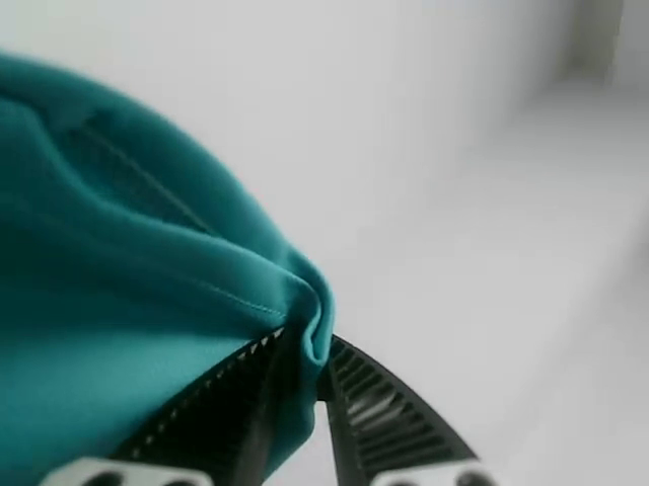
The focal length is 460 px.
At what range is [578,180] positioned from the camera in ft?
2.123

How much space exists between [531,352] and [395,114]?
0.999ft

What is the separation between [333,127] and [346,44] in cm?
7.8

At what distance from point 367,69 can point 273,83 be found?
0.393 feet

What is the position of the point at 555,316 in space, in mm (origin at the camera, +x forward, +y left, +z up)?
(520, -250, -83)

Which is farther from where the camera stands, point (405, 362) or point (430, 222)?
point (430, 222)

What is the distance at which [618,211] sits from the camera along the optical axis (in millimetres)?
608

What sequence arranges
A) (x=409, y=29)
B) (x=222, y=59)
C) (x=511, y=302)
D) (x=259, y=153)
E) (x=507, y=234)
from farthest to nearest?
(x=507, y=234) → (x=511, y=302) → (x=409, y=29) → (x=259, y=153) → (x=222, y=59)

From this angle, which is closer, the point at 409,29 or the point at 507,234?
the point at 409,29

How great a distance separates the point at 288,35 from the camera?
0.377 meters

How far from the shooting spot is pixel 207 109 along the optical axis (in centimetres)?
35.3

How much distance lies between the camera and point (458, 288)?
553 mm

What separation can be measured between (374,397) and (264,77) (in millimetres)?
334

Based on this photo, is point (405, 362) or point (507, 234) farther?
point (507, 234)

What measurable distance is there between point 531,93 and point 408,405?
2.625 ft

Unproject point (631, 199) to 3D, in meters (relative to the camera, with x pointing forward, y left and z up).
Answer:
(0.617, -0.399, 0.059)

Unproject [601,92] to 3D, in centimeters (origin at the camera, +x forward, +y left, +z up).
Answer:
(76.7, -44.6, 25.3)

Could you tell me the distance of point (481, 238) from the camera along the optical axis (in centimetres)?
59.8

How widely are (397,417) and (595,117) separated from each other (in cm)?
78.8

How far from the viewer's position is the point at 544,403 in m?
0.462

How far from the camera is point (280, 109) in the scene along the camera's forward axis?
0.406 metres

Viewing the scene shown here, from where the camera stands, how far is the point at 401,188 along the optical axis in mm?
609

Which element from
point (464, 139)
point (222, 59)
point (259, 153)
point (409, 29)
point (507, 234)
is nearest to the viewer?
point (222, 59)
